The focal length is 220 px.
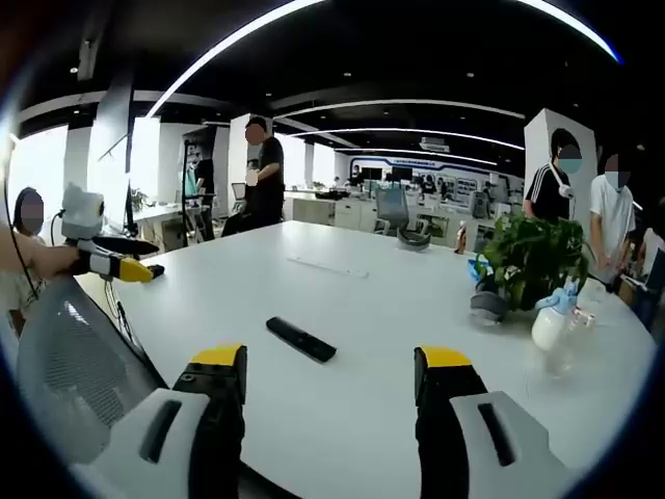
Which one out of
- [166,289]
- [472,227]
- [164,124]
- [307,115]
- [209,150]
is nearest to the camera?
[166,289]

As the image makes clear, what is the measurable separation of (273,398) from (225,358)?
0.234m

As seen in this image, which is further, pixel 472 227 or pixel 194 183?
pixel 472 227

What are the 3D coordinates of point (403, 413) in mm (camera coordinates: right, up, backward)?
(102, -227, -232)

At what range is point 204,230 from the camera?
2.386 meters

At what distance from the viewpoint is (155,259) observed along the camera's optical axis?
687 mm

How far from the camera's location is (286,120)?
16.999 ft

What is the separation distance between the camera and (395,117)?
4.520 meters

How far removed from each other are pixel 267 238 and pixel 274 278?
1.481 feet

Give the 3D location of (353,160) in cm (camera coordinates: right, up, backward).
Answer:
(66.8, 258.1, -595.0)

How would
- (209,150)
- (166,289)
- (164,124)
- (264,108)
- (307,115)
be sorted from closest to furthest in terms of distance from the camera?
(166,289), (209,150), (164,124), (264,108), (307,115)

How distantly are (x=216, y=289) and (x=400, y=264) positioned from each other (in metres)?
0.633

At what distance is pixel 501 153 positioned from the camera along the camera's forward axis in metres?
4.632

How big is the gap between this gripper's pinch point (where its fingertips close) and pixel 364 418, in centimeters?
20.1

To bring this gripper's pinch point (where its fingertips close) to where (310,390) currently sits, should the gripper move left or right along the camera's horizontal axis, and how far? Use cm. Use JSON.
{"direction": "left", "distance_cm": 4.1}

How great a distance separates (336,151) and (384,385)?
644.6 centimetres

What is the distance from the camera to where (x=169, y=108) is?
315.9cm

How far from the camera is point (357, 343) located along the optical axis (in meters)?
0.383

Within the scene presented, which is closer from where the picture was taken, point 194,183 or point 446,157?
point 194,183

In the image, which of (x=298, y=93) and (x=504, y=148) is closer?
(x=298, y=93)

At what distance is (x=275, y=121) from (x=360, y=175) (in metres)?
2.799

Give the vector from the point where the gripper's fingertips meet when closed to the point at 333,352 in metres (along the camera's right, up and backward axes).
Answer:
(-0.007, -0.119, -0.216)

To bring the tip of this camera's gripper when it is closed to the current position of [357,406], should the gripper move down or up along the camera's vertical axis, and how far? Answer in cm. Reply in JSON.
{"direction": "down", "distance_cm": 16.4}

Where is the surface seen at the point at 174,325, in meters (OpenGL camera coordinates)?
(-0.334, -0.162, -0.363)

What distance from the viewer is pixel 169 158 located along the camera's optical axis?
3586 millimetres

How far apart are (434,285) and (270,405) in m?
0.573

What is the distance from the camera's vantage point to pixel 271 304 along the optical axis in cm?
49.8
